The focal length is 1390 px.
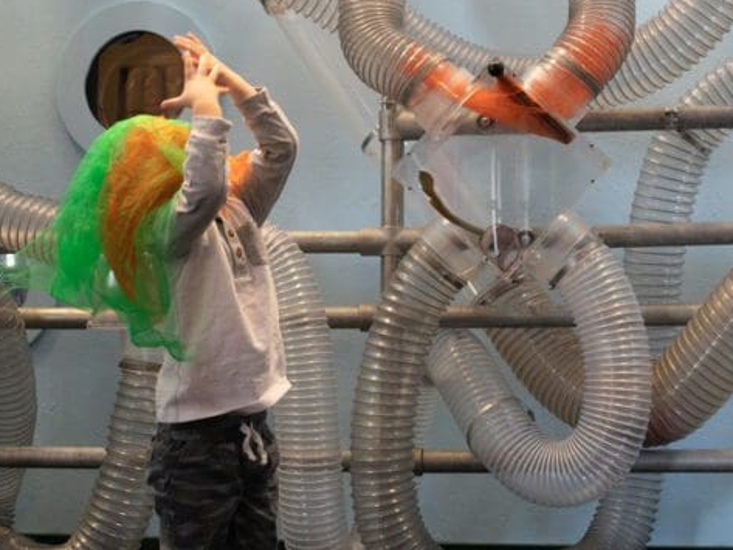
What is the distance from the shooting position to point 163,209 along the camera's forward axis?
7.16 feet

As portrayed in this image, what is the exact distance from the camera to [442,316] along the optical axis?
2790 millimetres

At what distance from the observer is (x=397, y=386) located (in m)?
2.71

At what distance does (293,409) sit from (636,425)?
25.5 inches

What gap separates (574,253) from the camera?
8.56 feet

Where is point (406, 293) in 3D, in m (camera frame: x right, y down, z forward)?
(0.08, 0.04, 2.70)

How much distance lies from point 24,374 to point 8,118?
2.60ft

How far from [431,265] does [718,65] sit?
82cm

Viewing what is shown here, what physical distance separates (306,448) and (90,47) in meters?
1.36

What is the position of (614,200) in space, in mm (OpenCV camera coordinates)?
(592, -177, 3312)

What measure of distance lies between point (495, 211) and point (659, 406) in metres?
0.53

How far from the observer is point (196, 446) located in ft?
7.34

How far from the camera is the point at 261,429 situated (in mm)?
2300

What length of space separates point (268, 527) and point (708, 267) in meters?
1.43

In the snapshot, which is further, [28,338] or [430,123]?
[28,338]

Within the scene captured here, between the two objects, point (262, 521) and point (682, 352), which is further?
point (682, 352)

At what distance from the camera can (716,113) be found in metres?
2.81

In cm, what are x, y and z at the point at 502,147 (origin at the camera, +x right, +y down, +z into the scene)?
(25, -23, 257)

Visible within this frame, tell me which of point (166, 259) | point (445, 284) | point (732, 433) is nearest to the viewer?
point (166, 259)

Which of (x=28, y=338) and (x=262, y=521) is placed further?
(x=28, y=338)

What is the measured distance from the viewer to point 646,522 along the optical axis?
2962mm

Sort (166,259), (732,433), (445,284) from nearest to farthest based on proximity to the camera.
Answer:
(166,259) → (445,284) → (732,433)

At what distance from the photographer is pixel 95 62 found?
3.51m
